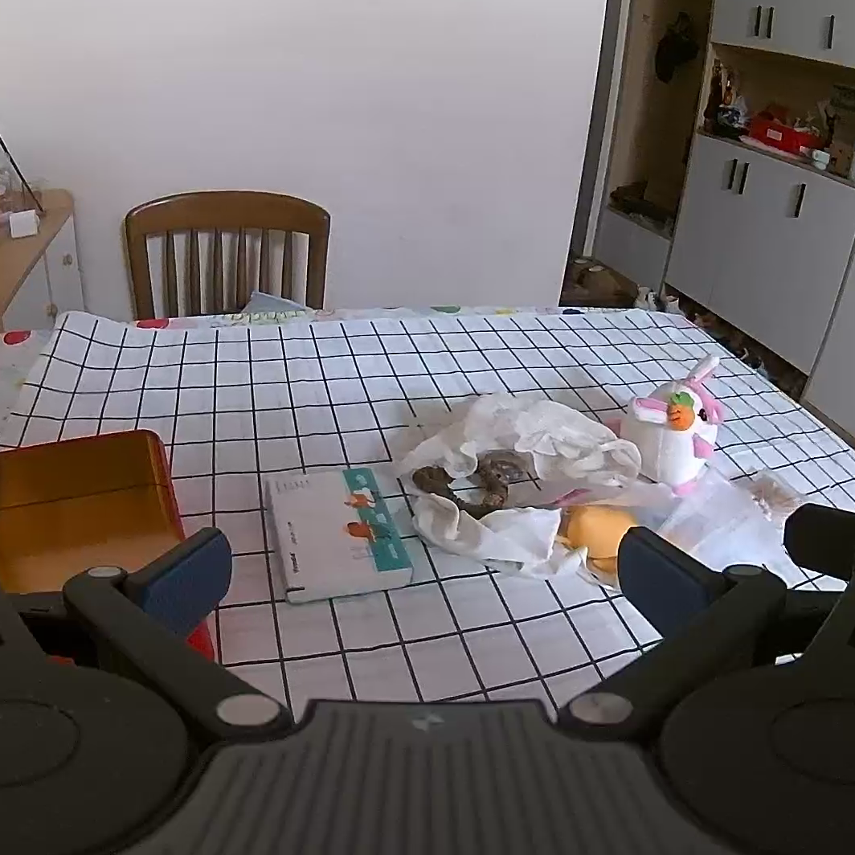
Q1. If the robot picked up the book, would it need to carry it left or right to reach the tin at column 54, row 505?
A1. Left

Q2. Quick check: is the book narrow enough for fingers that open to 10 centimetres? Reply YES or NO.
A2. YES

